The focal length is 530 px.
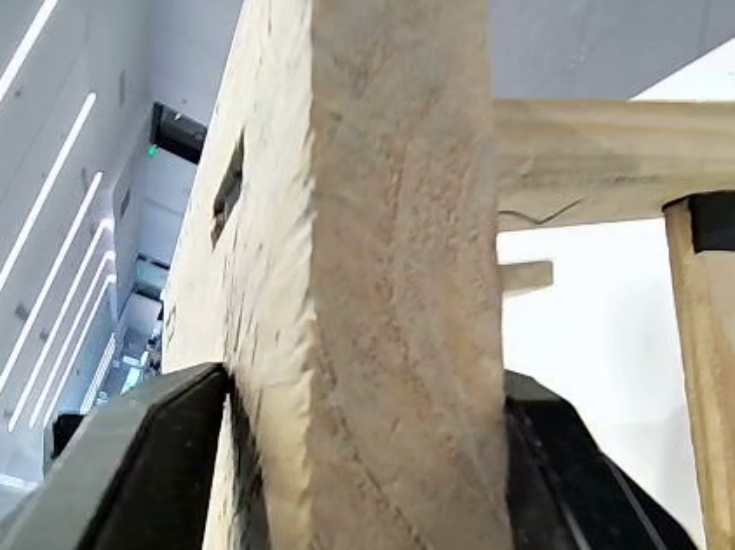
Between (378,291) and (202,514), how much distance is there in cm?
4.7

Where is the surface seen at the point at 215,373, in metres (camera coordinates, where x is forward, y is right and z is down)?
(0.091, -0.027, 0.018)

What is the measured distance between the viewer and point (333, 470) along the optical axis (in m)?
0.063

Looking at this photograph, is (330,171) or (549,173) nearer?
(330,171)

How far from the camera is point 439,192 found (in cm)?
7.6

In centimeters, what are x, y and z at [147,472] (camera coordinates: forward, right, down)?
(6.1, -2.7, 2.4)

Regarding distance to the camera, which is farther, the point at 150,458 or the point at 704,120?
the point at 704,120

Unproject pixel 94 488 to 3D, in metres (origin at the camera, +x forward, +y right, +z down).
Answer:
(0.055, -0.031, 0.024)

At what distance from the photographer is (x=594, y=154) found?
125mm

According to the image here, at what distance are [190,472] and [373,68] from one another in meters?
0.064

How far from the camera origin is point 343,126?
0.076 m

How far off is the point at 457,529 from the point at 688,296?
0.109 meters

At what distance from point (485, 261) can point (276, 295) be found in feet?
0.100

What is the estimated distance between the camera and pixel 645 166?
0.130 m

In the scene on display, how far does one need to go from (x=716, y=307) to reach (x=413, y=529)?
11.5 cm

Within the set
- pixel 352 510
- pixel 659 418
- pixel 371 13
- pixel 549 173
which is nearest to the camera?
pixel 352 510

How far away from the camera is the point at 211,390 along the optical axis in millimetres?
87

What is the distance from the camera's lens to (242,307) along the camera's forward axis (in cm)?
9.8

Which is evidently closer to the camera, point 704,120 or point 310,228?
point 310,228

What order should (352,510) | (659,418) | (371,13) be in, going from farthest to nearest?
1. (659,418)
2. (371,13)
3. (352,510)

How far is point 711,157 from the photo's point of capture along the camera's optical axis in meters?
0.133

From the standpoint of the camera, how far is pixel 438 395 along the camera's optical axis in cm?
6.9
